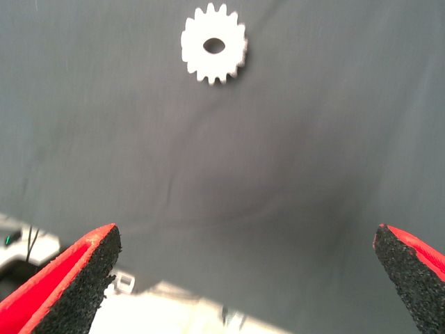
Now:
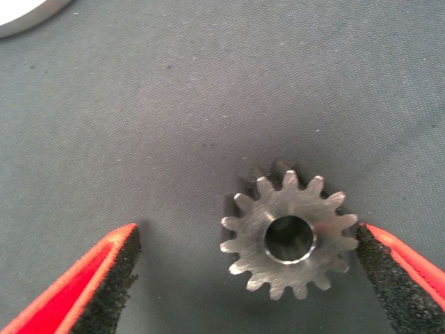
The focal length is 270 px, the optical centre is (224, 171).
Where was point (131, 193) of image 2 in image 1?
[138, 48]
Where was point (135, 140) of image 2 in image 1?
[137, 16]
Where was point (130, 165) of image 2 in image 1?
[136, 31]
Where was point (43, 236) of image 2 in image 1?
[94, 79]
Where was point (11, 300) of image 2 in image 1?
[82, 120]
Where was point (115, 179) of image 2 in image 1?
[129, 40]
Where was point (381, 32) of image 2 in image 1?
out of view
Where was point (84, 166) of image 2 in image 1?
[112, 34]
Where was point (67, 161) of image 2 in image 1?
[102, 32]
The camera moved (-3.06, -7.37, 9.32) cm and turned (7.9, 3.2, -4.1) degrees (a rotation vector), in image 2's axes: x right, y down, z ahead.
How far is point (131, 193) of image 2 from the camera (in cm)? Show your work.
In image 1: (138, 48)
Lens distortion: small
Without the rotation = (138, 48) rotated by (-7.9, -3.2, 4.1) degrees = (134, 83)
Parallax in y = 83 − 193 = -110 px
Pixels from centre = 83 − 171 = -88 px
Depth = (focal length × move down − pixels from centre × move ahead) / parallax = (270 × (-7.37) − (-88) × 9.32) / (-110) = (-1989.9 − (-820.16)) / (-110) = -1169.74 / (-110) = 10.6 cm
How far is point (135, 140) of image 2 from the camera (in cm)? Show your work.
In image 1: (137, 16)
Lens distortion: small
Without the rotation = (137, 16) rotated by (-7.9, -3.2, 4.1) degrees = (136, 54)
Parallax in y = 54 − 140 = -86 px
Pixels from centre = 54 − 171 = -117 px
Depth = (focal length × move down − pixels from centre × move ahead) / parallax = (270 × (-7.37) − (-117) × 9.32) / (-86) = (-1989.9 − (-1090.44)) / (-86) = -899.46 / (-86) = 10.5 cm
